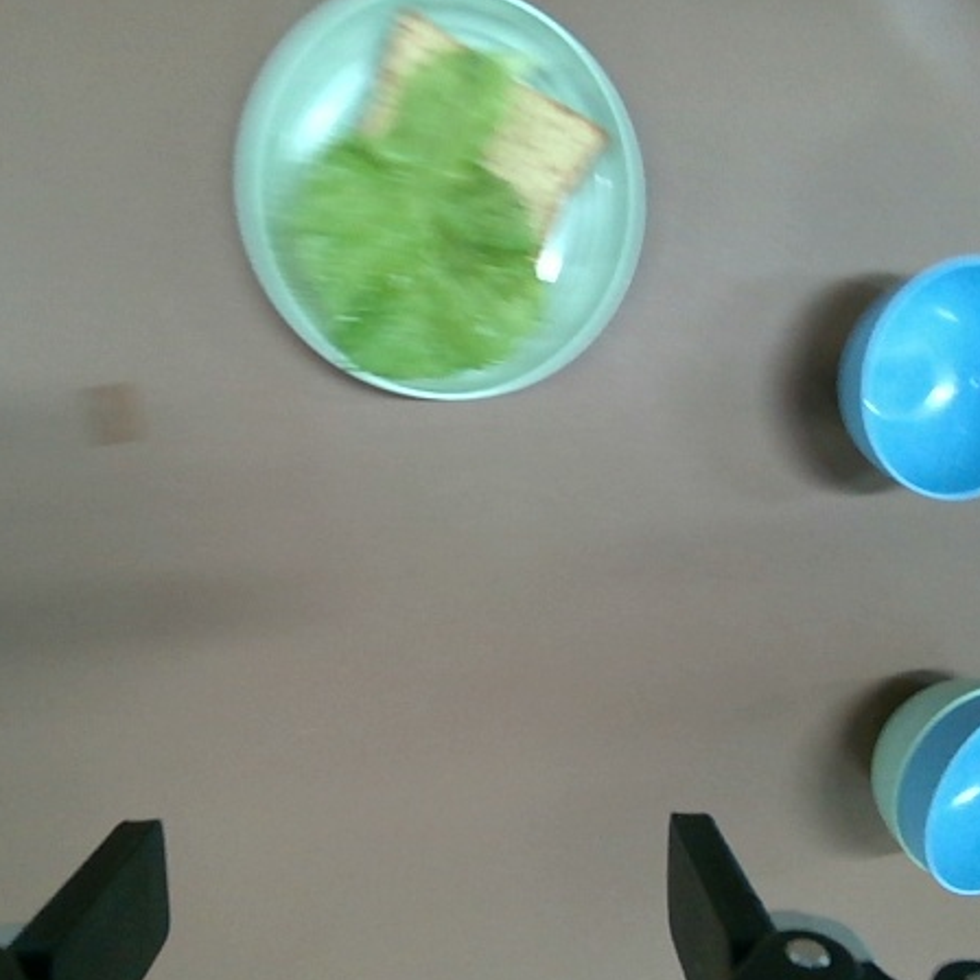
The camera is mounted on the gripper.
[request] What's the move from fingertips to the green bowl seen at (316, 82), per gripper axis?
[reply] left: 67 millimetres, then up: 248 millimetres, then forward: 266 millimetres
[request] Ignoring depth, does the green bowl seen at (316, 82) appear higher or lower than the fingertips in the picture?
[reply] higher
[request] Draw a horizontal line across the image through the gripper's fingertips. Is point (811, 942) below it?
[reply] yes
